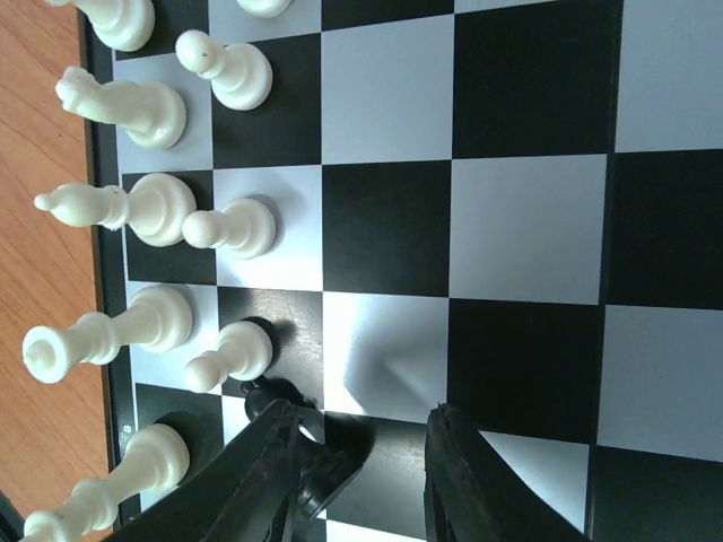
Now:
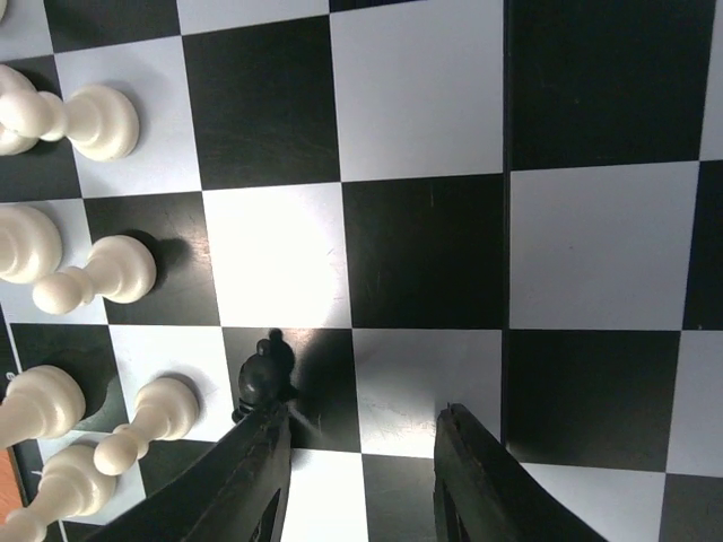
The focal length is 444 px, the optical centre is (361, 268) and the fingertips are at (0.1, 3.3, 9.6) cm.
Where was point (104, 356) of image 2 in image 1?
[213, 422]
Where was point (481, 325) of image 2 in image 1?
[568, 439]
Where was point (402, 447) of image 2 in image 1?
out of view
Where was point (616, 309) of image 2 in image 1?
[707, 442]
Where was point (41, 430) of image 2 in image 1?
[153, 484]
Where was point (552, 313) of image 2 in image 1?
[641, 436]
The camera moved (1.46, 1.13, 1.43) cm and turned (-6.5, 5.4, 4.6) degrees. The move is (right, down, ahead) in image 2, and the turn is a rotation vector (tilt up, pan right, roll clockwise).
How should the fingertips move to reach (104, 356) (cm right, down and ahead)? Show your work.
Match in image 1: (213, 422)
Lens distortion: small
Corrected for the turn = (213, 422) rotated by (6.5, -5.4, -4.6) degrees = (182, 385)
Shift in x = 182 − 104 = 78 px
Pixels from centre = 182 − 361 = -179 px
Depth = (focal length × move right − pixels from centre × move ahead) / shift = (444 × 1.46 − (-179) × 1.43) / 78 = (648.24 − (-255.97)) / 78 = 904.21 / 78 = 11.6 cm
Right of the camera = (x − centre x) × depth / focal length = (104 − 361) × 11.6 / 444 = -6.7 cm
Down from the camera = (y − centre y) × depth / focal length = (356 − 268) × 11.6 / 444 = 2.3 cm
From the fingertips = (right, down, depth) − fingertips = (-6.7, 2.3, 11.6) − (0.1, 3.3, 9.6) = (-6.8, -1.0, 2.0) cm
Between the fingers? no
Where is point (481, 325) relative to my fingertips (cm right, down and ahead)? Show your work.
Match in image 1: (568, 439)
Lens distortion: small
Corrected for the turn = (568, 439) rotated by (6.5, -5.4, -4.6) degrees = (523, 364)
Shift in x = 523 − 481 = 42 px
Pixels from centre = 523 − 361 = 162 px
Depth = (focal length × move right − pixels from centre × move ahead) / shift = (444 × 1.46 − 162 × 1.43) / 42 = (648.24 − 231.66) / 42 = 416.58 / 42 = 9.9 cm
Right of the camera = (x − centre x) × depth / focal length = (481 − 361) × 9.9 / 444 = 2.7 cm
Down from the camera = (y − centre y) × depth / focal length = (325 − 268) × 9.9 / 444 = 1.3 cm
From the fingertips = (right, down, depth) − fingertips = (2.7, 1.3, 9.9) − (0.1, 3.3, 9.6) = (2.6, -2.0, 0.3) cm
Between the fingers? maybe
